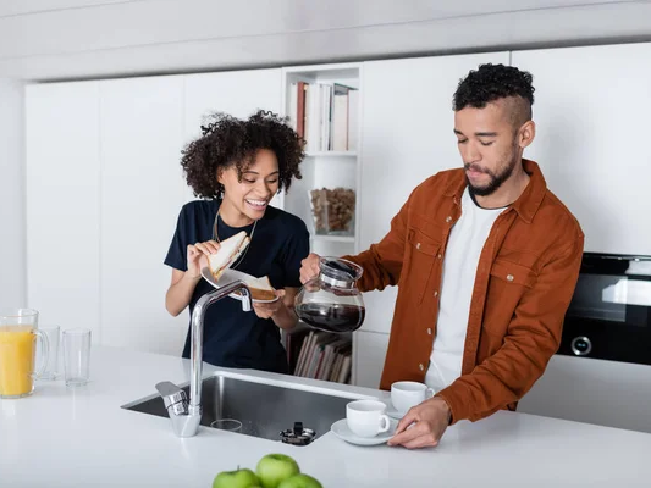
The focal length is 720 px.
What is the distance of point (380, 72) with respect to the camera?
3.01m

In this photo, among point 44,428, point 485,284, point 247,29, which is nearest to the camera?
point 44,428

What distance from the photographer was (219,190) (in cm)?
241

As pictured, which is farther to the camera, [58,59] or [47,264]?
[47,264]

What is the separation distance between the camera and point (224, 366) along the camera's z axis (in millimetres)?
2183

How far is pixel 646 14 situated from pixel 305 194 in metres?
1.63

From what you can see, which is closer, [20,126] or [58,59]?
[58,59]

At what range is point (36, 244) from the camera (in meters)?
4.04

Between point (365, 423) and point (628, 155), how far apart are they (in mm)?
1666

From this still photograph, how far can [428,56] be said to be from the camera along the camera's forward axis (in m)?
3.02

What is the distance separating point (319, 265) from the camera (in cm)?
177

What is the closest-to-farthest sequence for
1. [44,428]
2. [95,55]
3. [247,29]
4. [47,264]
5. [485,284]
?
[44,428] < [485,284] < [247,29] < [95,55] < [47,264]

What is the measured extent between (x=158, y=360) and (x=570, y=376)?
1.56m

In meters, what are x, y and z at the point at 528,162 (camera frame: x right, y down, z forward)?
(0.60, -0.24, 2.12)

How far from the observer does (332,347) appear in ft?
10.7

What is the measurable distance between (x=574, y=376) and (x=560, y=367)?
0.06m

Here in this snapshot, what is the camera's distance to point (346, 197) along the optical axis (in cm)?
320

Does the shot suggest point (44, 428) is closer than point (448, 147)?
Yes

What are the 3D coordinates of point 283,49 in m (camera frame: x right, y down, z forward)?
(-0.17, -0.80, 2.92)

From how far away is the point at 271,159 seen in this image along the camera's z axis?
2218mm

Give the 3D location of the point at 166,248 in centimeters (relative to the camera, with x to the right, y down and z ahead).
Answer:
(-80, 2, 360)

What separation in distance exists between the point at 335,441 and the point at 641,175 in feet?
5.52

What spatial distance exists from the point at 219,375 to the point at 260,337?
0.83 feet
